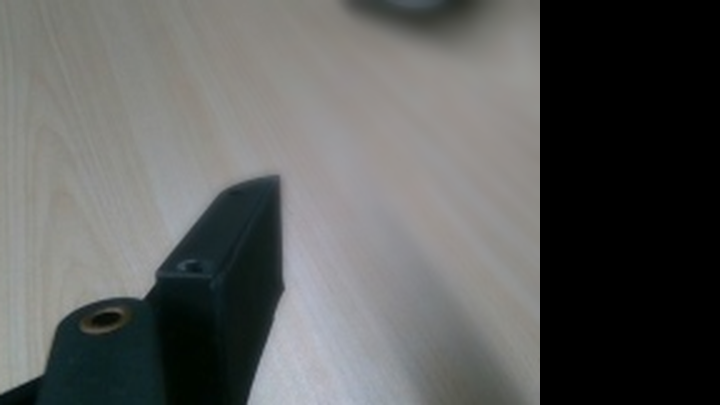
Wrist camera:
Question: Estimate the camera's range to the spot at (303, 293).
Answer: The spot at (303, 293) sits about 6.4 inches away.

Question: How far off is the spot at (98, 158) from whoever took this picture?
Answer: The depth is 9.1 inches.

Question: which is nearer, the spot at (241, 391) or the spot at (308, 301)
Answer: The spot at (241, 391) is the nearer one.

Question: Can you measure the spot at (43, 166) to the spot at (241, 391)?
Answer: Estimated: 7.5 inches.

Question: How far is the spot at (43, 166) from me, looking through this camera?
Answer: I'd estimate 9.6 inches.

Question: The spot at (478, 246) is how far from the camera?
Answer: Estimated at 5.7 inches.

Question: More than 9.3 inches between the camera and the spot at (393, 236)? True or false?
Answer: False.

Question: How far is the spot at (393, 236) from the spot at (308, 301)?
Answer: It comes to 1.2 inches.

